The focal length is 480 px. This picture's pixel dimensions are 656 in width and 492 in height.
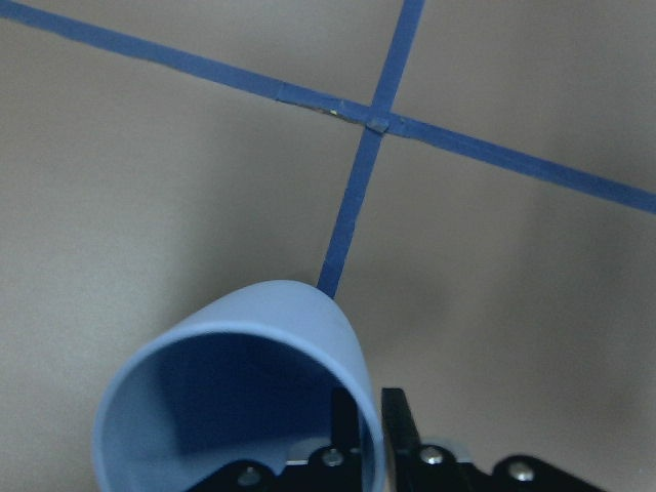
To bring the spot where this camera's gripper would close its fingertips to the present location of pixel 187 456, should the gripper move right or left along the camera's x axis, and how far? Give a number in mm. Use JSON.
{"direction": "left", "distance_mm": 62}

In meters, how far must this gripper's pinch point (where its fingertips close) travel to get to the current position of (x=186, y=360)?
0.075

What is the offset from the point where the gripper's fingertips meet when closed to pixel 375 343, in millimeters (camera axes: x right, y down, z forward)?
(10, -9, 82)

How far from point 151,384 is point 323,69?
166 millimetres

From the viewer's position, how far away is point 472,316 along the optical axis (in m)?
0.244

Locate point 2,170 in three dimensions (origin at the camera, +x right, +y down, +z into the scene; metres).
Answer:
(-0.160, -0.038, 0.231)

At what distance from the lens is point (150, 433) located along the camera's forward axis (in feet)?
0.509

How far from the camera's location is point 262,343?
0.227 m

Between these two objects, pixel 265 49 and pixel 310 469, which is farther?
pixel 265 49

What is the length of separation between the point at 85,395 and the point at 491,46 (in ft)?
0.881

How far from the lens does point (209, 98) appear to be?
0.771ft

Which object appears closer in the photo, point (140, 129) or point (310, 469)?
point (310, 469)

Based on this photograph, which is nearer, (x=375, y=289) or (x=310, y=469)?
(x=310, y=469)

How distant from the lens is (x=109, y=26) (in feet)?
0.760

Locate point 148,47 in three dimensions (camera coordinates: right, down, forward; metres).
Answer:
(-0.089, -0.098, 0.232)

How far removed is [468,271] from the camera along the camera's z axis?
243 millimetres

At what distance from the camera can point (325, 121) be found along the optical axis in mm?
238

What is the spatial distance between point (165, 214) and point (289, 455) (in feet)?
0.497

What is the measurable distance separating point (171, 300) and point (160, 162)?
2.71 inches

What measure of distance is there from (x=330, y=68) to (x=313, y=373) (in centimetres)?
15.0

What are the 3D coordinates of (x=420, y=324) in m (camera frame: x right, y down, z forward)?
(0.046, 0.039, 0.243)

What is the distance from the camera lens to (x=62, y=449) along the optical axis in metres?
0.236

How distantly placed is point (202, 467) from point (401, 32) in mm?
214

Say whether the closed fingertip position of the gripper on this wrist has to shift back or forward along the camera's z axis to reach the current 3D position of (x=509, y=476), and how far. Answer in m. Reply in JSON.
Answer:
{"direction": "back", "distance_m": 0.057}

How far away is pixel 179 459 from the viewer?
16.1 cm
